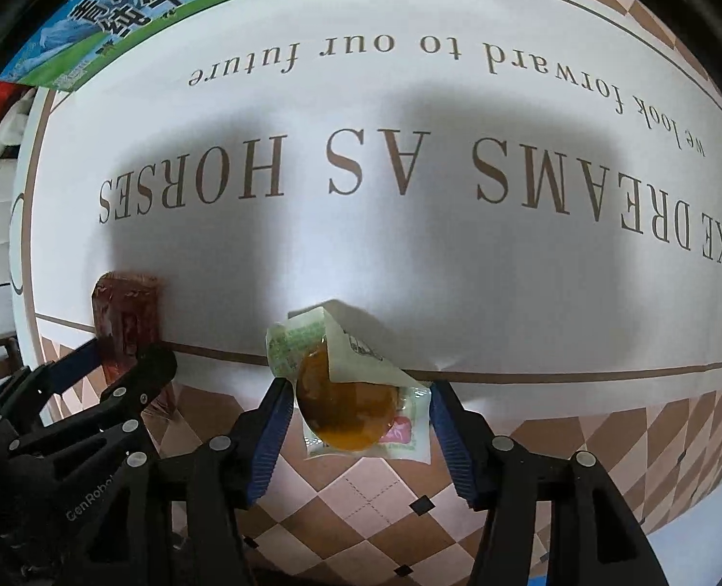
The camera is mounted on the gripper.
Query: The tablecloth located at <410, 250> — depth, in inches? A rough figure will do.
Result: about 5 inches
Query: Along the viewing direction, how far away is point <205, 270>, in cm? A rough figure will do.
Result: about 13 centimeters
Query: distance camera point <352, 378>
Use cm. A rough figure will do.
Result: about 11 centimeters
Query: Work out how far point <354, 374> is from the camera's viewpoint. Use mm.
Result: about 107 millimeters
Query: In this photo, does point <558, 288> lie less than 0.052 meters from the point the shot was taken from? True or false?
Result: false
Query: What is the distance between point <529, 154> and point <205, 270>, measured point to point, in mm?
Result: about 162 millimeters
